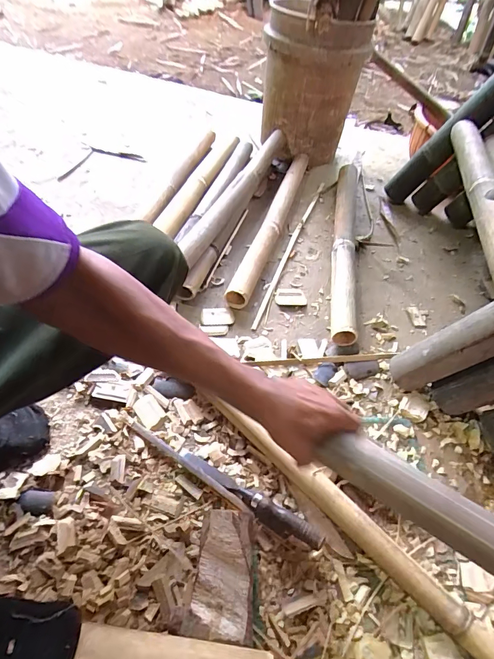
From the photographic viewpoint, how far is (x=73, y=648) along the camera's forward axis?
0.37 meters

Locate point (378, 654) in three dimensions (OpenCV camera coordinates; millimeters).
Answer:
(161, 395, 460)

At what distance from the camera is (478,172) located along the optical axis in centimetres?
74.5

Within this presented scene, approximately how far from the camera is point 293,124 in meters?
1.09

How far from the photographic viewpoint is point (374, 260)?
91.3 cm

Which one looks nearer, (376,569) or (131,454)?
(376,569)

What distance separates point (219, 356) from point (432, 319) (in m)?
0.59

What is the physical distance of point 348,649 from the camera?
46.4 cm

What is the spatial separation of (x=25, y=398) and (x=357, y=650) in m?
0.50

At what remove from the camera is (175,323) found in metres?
0.39

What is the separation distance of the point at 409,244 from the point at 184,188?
1.918ft

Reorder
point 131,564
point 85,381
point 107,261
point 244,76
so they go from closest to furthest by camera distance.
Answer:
1. point 107,261
2. point 131,564
3. point 85,381
4. point 244,76

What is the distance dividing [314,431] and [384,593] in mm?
267

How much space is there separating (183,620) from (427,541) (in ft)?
1.15

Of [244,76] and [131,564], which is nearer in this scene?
[131,564]

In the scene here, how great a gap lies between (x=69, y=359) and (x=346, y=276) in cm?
55.6

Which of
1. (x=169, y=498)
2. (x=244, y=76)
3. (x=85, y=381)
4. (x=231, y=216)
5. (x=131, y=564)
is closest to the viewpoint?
(x=131, y=564)

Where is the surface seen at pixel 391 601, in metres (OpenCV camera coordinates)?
(0.190, 0.357, 0.497)

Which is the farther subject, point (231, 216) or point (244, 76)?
point (244, 76)

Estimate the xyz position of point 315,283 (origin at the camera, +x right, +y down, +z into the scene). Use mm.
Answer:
(155, -104, 858)

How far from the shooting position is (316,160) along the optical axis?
3.867ft

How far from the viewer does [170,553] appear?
0.51 metres

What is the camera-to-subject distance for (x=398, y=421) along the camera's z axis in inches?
25.93
